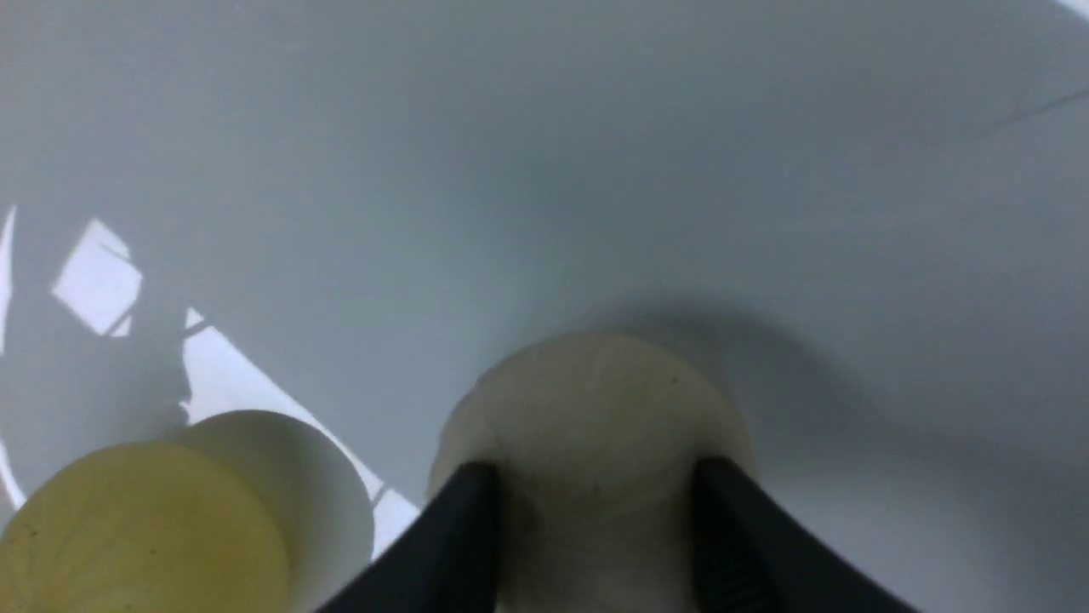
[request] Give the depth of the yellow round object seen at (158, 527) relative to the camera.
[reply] About 14.0 cm.
